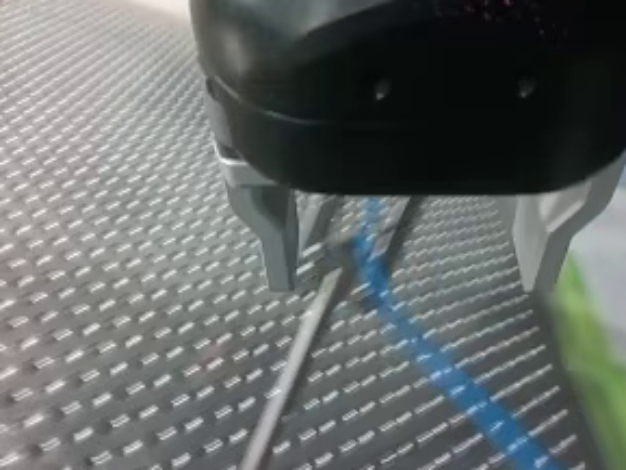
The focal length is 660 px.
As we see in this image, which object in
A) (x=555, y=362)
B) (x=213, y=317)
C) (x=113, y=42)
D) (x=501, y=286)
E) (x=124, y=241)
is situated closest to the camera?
(x=213, y=317)

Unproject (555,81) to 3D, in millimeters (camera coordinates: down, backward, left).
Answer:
(-19, -78, -29)

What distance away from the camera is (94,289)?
347 millimetres

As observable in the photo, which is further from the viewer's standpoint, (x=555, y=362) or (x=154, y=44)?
(x=154, y=44)

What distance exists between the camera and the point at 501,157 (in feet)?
0.28

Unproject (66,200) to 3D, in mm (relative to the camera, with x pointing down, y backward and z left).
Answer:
(-20, -405, 146)

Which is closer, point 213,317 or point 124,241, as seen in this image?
point 213,317

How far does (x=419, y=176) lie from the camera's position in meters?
0.09

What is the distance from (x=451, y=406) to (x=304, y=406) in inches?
3.35

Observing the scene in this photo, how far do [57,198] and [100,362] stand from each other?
0.14 meters

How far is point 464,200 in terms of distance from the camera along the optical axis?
1.995 ft

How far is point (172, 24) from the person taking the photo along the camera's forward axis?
30.58 inches

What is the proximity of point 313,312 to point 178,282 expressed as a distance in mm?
169

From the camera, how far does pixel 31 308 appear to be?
1.046ft

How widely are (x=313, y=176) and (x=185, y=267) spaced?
30.3cm

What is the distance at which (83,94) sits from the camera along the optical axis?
21.22 inches

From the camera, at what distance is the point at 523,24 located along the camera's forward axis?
0.07 m

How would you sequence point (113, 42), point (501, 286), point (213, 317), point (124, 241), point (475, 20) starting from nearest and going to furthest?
1. point (475, 20)
2. point (213, 317)
3. point (124, 241)
4. point (501, 286)
5. point (113, 42)

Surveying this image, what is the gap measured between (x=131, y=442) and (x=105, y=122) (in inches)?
11.91

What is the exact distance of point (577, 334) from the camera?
45.8cm

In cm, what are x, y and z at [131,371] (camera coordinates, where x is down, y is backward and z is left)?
(6.2, -30.3, 8.2)

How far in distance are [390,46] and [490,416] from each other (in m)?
0.31

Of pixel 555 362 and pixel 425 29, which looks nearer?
pixel 425 29
